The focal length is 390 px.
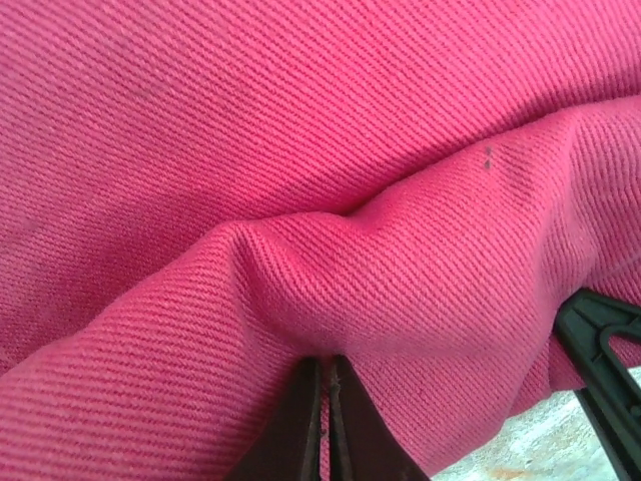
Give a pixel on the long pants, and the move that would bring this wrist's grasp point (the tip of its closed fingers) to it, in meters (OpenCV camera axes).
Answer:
[301,150], offset (-0.006, -0.054, -0.006)

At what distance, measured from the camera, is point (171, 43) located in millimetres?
75

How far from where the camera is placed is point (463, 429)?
10.4cm

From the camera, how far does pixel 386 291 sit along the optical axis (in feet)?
0.267

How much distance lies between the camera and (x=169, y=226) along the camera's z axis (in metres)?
0.090

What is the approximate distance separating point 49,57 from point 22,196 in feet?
0.096

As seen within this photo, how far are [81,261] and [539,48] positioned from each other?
0.119 m

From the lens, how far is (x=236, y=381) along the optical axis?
0.074 meters

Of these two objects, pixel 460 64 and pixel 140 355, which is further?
pixel 460 64

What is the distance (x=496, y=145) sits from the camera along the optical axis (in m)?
0.097

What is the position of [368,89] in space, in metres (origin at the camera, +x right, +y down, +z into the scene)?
(0.011, -0.035, 0.088)

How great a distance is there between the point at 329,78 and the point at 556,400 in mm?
172

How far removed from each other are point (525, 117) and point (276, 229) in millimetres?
71

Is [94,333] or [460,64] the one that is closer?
[94,333]

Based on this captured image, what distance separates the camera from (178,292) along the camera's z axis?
73 millimetres

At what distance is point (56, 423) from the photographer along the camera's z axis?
61mm

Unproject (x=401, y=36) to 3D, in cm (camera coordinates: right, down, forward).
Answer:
(1.8, -4.6, 8.6)
